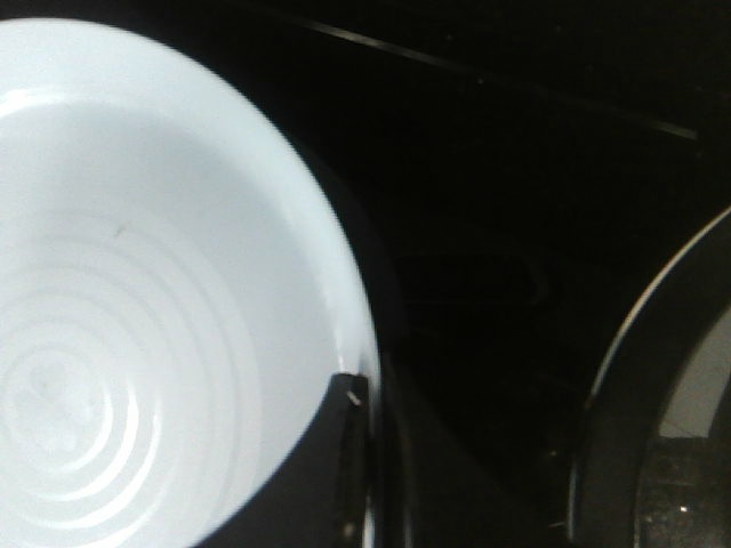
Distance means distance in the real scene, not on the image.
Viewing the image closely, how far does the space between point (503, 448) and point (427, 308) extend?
0.04 m

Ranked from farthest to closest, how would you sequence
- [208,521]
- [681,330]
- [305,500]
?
[208,521], [681,330], [305,500]

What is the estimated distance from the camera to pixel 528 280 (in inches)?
5.11

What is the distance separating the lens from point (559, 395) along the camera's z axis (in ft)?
0.42

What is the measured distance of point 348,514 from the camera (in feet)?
0.22

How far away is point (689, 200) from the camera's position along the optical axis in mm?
124

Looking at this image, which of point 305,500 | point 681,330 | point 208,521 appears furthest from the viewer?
point 208,521

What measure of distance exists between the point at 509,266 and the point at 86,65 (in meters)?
0.11

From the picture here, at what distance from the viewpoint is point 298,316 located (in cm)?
13.0

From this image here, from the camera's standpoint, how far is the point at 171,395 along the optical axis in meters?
0.14

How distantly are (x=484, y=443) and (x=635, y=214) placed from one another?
6.2 cm

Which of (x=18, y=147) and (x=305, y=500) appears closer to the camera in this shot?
(x=305, y=500)

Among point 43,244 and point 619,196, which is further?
point 43,244

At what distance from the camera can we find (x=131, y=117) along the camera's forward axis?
5.59 inches

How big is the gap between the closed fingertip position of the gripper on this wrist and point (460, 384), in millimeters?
25

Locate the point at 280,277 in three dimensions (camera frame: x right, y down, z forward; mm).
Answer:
(-19, 4, 132)

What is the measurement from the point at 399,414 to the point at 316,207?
0.05 m

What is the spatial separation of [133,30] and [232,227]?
0.06m

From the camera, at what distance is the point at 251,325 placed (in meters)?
0.14

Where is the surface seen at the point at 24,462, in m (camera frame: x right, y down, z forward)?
(-0.087, 0.052, 0.146)

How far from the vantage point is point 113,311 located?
0.14 metres

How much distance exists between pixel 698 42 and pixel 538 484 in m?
0.10

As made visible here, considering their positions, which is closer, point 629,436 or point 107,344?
point 629,436

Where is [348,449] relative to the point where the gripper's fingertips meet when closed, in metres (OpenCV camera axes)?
(-0.005, -0.004, -0.033)

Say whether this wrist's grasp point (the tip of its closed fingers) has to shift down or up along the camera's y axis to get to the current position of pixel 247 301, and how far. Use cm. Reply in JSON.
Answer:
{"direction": "up", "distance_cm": 2.2}

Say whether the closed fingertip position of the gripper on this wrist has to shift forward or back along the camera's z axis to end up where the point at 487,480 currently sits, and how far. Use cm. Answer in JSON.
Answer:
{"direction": "back", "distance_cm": 4.2}

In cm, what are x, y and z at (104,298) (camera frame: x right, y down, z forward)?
(-6.5, 1.0, 14.4)
